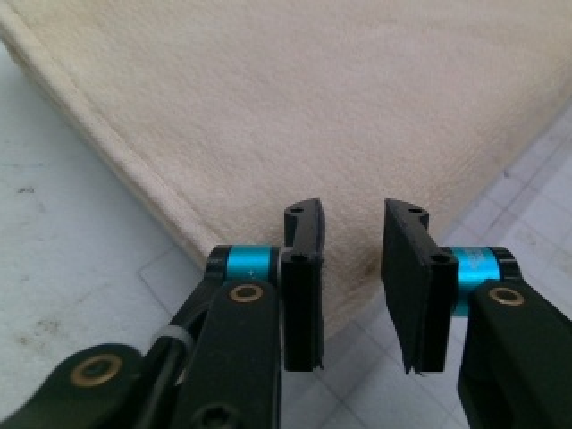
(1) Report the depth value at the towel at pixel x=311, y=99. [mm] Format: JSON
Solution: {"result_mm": 145}
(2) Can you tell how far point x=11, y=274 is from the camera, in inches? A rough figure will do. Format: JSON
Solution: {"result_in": 5}
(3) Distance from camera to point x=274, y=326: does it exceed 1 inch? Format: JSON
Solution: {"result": true}
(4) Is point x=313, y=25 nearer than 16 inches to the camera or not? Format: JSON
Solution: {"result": true}
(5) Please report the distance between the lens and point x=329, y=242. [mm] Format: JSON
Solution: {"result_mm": 102}
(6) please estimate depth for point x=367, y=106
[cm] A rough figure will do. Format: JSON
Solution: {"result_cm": 14}
